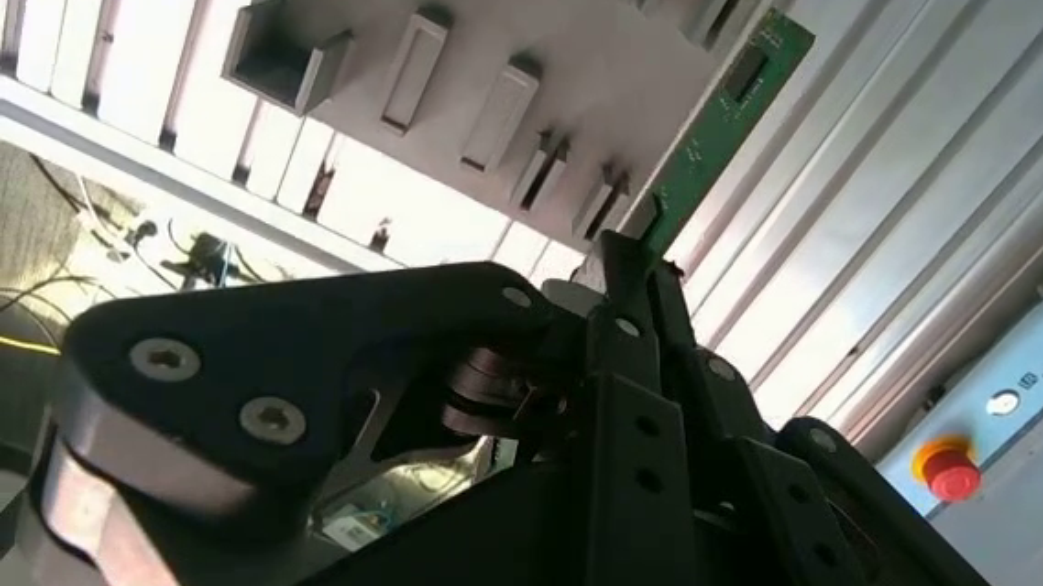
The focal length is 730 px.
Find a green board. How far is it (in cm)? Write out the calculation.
Position in the image: (767, 61)
Edge pixels: (644, 240), (793, 23)
Span in the image = √((793 − 644)² + (240 − 23)²) = 263 px
Real span ≈ 5.7 cm
Depth = focal length × real span / span in the image = 730 × 5.7 / 263 = 15.8 cm
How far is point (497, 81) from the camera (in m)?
0.344
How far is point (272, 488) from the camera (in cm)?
6.9
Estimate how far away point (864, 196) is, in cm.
38.7
